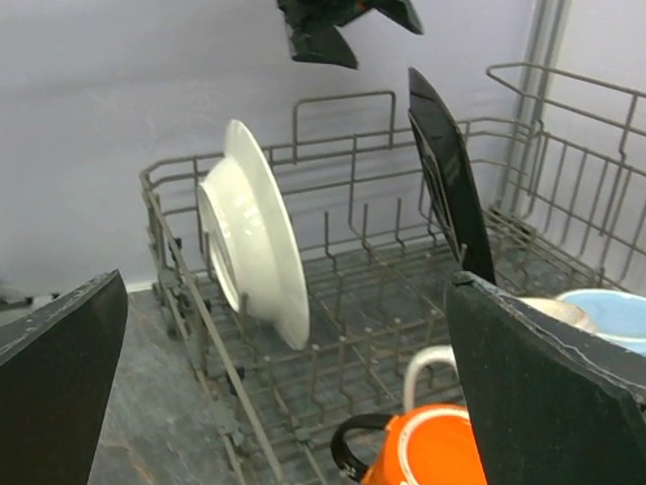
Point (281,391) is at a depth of 52 cm.
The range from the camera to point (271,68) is 65 cm.
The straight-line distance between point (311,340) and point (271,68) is 32 cm.
